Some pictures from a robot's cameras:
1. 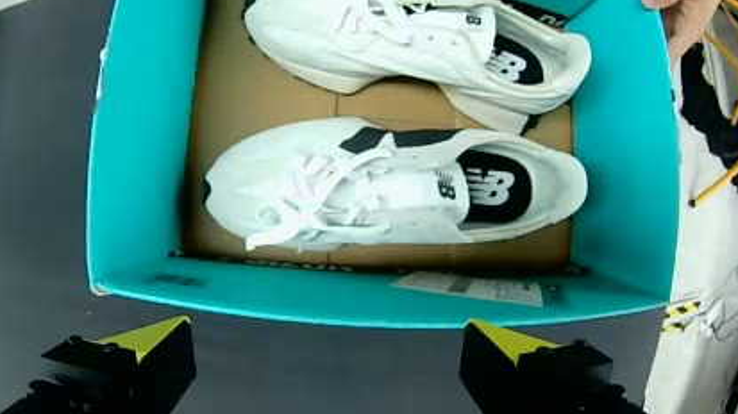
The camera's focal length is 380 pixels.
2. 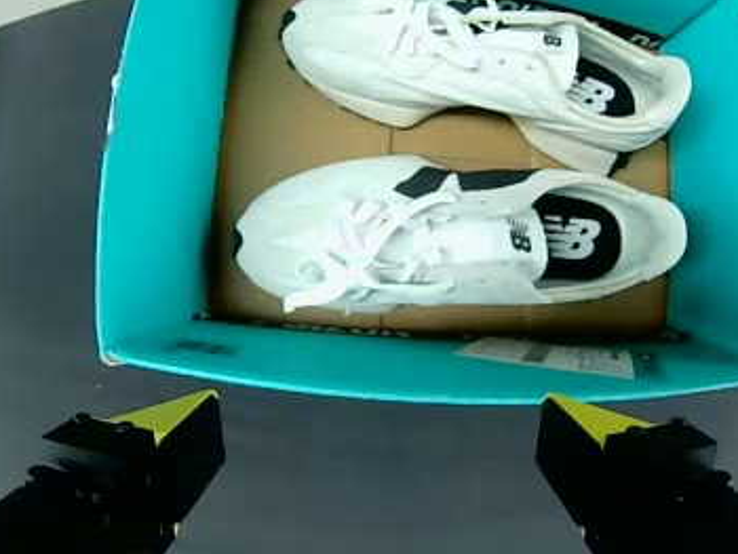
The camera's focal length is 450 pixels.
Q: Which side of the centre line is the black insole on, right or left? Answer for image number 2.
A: right
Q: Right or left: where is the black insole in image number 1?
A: right
